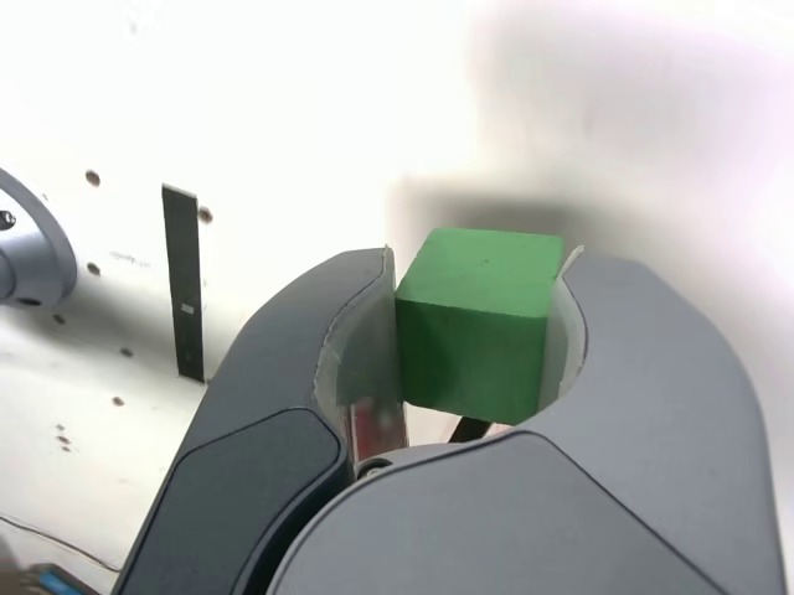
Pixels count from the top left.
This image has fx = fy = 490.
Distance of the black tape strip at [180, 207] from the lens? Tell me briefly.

From the viewpoint of this photo, the black tape strip at [180, 207] is 24.9 centimetres away.

